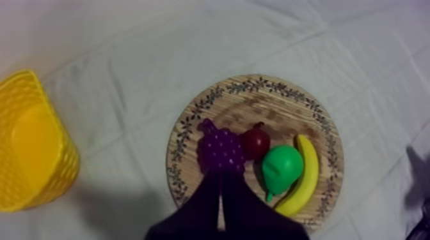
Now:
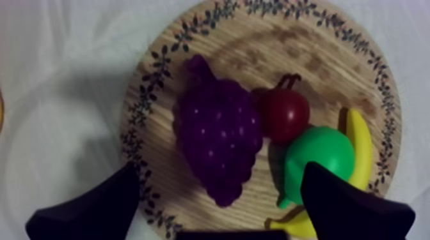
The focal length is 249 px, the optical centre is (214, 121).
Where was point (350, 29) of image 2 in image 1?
[291, 89]
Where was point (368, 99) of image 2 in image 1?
[311, 128]
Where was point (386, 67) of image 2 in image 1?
[319, 105]
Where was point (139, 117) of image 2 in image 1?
[178, 156]
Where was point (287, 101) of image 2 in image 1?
[256, 135]
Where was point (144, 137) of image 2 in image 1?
[181, 167]
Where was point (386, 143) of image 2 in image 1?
[330, 152]
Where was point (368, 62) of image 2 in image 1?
[306, 105]
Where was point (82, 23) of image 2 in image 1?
[135, 106]
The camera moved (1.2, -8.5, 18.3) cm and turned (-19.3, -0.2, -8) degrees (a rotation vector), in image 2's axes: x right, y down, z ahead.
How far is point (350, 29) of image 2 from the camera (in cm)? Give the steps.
In image 1: (291, 89)
Lens distortion: too large to triangulate
Depth by eye ≈ 23.8 cm
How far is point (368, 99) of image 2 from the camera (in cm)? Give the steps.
In image 1: (311, 128)
Lens distortion: too large to triangulate
Depth by eye ≈ 24.8 cm
